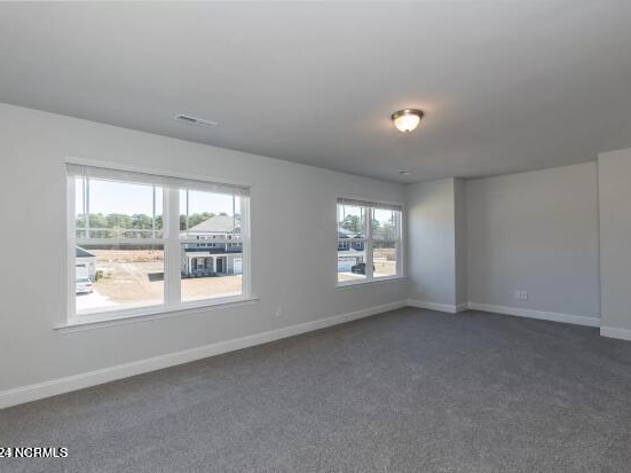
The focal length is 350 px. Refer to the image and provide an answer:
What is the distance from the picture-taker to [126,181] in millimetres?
3593

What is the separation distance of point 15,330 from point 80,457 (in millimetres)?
1385

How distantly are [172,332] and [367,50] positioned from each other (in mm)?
3290

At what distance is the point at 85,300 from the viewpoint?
3.42 m

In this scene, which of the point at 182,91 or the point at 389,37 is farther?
the point at 182,91

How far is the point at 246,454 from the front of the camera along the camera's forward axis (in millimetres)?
2210

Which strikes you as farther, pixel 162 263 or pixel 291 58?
pixel 162 263

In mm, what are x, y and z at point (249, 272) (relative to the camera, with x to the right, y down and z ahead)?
(-829, 447, 4521)

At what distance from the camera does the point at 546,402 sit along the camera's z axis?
107 inches

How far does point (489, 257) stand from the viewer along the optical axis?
6120mm

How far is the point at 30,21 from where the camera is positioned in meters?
1.92

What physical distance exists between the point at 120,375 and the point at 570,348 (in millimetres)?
4885

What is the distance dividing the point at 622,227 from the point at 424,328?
2.84 metres

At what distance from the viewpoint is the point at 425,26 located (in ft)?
6.16

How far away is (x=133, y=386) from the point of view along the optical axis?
10.7 feet

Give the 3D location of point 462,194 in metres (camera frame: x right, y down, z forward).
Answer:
(2.67, -0.77, 6.30)

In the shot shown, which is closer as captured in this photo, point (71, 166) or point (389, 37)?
point (389, 37)

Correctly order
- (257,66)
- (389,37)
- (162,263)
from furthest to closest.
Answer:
(162,263), (257,66), (389,37)

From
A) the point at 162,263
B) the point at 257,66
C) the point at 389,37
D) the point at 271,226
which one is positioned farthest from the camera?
the point at 271,226

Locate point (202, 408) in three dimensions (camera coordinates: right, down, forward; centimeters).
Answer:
(-88, 134, 282)

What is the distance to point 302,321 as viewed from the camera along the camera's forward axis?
16.5 feet

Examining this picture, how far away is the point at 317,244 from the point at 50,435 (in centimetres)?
352

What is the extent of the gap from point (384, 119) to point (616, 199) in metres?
3.45
